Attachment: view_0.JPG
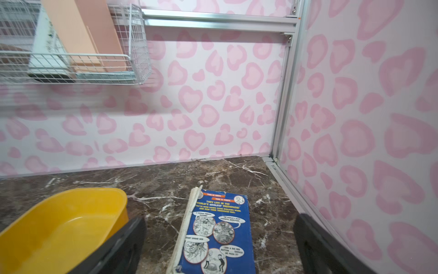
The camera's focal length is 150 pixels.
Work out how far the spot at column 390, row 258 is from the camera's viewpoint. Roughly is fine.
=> 26 cm
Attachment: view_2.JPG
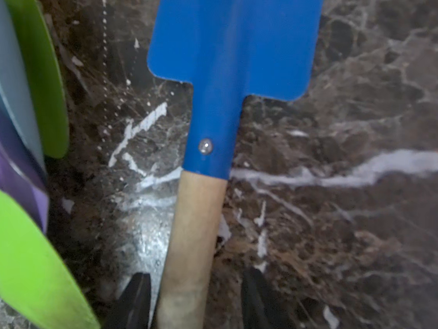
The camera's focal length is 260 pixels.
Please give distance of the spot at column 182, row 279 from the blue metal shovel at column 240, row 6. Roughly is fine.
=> 9 cm
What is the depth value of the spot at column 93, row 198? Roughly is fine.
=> 12 cm
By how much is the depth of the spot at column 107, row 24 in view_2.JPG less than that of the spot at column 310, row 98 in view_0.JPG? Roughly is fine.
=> 30 cm
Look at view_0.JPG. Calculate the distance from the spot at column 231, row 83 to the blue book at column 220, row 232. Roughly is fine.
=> 37 cm
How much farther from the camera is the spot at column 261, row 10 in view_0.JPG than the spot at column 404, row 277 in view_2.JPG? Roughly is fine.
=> 31 cm
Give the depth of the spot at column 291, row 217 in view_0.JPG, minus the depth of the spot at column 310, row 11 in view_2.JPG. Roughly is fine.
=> 23 cm
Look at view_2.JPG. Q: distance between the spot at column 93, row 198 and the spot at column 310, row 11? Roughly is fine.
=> 12 cm
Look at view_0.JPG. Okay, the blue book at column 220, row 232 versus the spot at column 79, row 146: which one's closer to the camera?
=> The blue book at column 220, row 232
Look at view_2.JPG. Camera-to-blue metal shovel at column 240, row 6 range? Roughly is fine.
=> 9 cm
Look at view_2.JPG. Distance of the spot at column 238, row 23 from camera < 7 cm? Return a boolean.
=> False
